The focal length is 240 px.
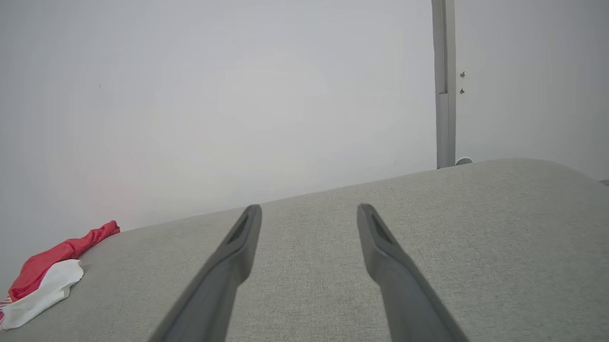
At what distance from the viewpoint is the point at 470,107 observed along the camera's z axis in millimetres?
598

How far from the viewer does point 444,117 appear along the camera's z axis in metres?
0.608

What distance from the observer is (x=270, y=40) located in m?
0.502

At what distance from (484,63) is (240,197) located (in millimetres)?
716

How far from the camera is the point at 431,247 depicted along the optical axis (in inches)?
10.55

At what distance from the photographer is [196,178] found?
0.664 m

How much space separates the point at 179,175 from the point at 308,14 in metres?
0.525

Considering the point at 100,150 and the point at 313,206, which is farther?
the point at 100,150

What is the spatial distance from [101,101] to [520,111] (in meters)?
1.072

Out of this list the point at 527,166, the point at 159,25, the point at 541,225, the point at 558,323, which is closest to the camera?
the point at 558,323

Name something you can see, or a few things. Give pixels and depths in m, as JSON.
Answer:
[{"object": "grey post", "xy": [443, 85], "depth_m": 0.579}]

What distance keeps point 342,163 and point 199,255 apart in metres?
0.394

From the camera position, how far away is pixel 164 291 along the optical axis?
322 mm

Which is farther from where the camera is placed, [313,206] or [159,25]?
[159,25]

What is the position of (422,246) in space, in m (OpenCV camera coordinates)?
(0.139, 0.088, 0.272)

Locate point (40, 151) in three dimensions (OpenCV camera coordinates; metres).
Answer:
(-0.774, -0.056, 0.656)

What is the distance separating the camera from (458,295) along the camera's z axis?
21.5 cm

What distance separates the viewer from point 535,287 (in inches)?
7.98
